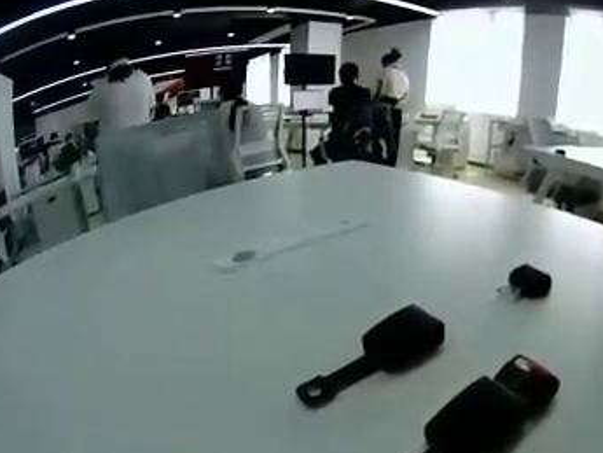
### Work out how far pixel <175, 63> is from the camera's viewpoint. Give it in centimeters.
627.2 cm

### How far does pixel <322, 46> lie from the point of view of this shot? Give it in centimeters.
577.5 cm

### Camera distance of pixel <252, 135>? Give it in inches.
111.6 in

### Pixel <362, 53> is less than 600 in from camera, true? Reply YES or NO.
YES

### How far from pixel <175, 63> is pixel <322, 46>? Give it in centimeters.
273.8 cm

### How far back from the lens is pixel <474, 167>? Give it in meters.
4.454 m

